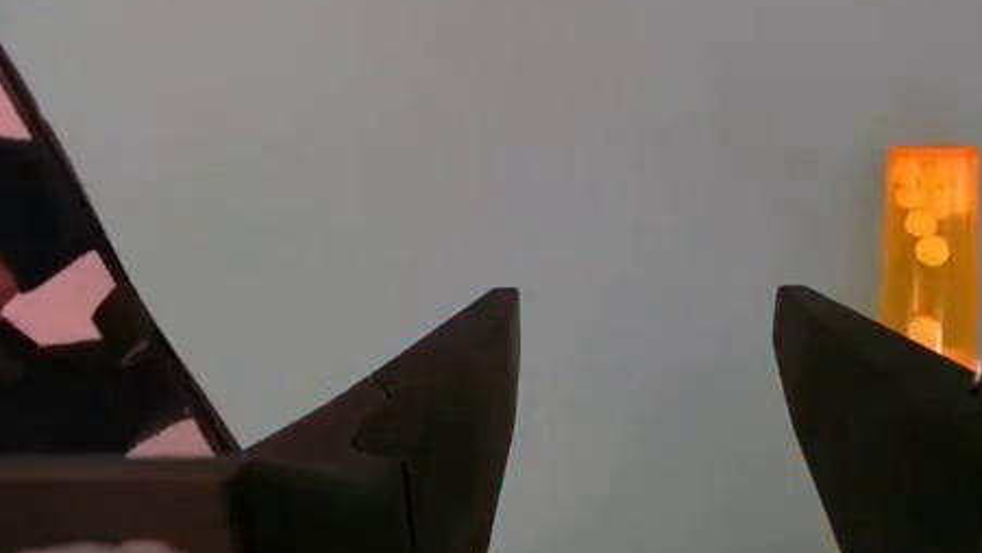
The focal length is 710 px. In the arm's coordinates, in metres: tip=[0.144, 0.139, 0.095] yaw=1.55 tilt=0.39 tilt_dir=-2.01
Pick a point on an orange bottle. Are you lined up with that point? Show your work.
Orange bottle: pixel (930, 242)
Where the gripper would land: (741, 188)
Error right in the picture ~ 0.049 m
Error up in the picture ~ -0.008 m
Picture right, in the arm's axes = (cos(yaw), sin(yaw)) = (cos(1.55), sin(1.55)) = (0.021, 1.000)
Picture up, in the arm's axes = (-sin(yaw), cos(yaw)) = (-1.000, 0.021)
Move = error right * picture right + error up * picture up = 0.049 * (0.021, 1.000) + (-0.008) * (-1.000, 0.021) = (0.009, 0.049) m
New position = tip + move = (0.144, 0.139) + (0.009, 0.049) = (0.153, 0.188) m
Length of the move = sqrt(0.009**2 + 0.049**2) = 0.050 m
Lined up (within 0.02 m)? 0.050 >= 0.02, so no
